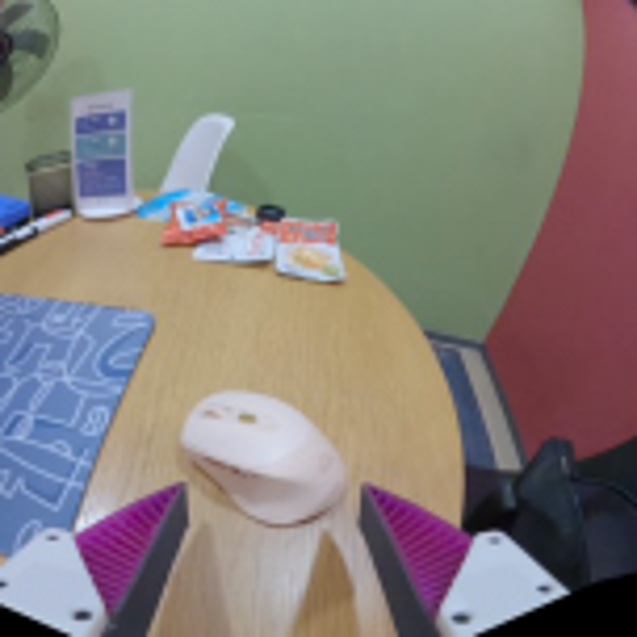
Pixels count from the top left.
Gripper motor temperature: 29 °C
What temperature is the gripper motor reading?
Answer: The gripper motor is reading 29 °C.
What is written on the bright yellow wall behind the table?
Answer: The wall behind the table is green, and no writing is visible on it.
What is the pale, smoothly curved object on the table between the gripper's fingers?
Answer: Mouse
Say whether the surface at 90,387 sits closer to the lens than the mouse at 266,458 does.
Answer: no
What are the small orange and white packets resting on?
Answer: The packets are resting on the wooden table.
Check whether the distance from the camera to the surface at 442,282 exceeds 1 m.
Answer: yes
